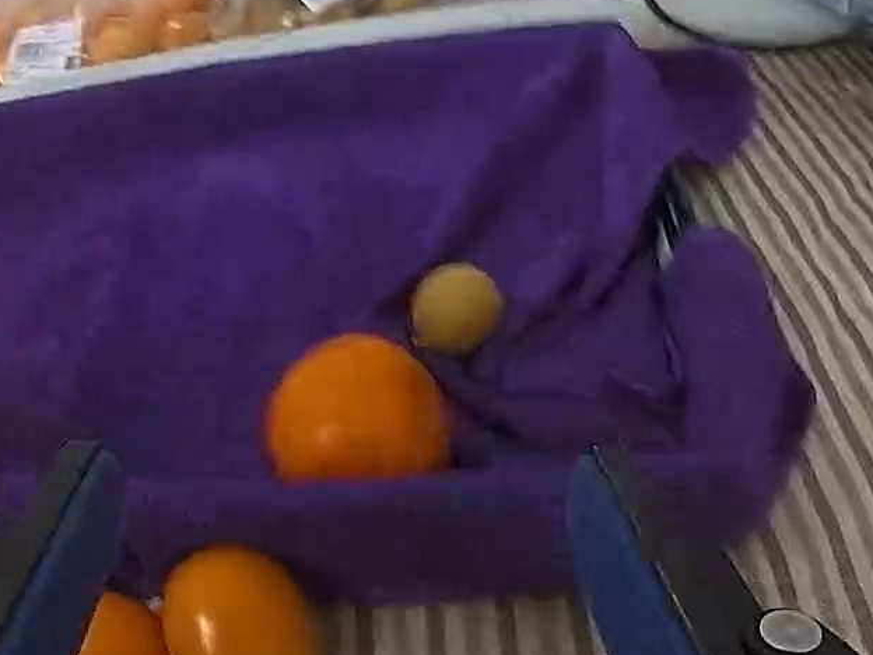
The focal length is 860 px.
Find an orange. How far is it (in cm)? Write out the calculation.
Position in the image: (354, 406)
Edge pixels: (267, 411), (443, 401)
Apparent size = sqrt((443 - 267)**2 + (411 - 401)**2) = 176 px
Real size ~ 3.9 cm
Depth = focal length * real size / apparent size = 860 * 3.9 / 176 = 19.1 cm
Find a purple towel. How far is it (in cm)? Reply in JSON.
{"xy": [114, 266], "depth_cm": 30.1}
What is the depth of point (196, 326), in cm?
26.8
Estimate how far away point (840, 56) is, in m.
0.33
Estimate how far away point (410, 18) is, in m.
0.36
